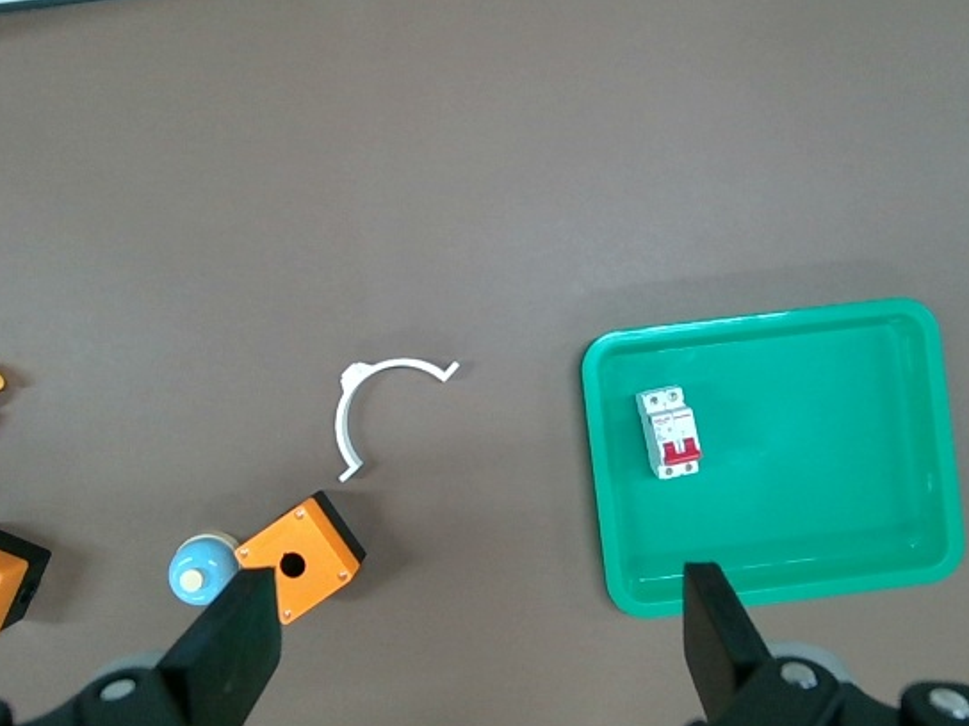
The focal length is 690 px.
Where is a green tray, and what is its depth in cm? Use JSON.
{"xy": [820, 493], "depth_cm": 65.3}
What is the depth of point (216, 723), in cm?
11.9
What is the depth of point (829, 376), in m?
0.654
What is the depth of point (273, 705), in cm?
64.9
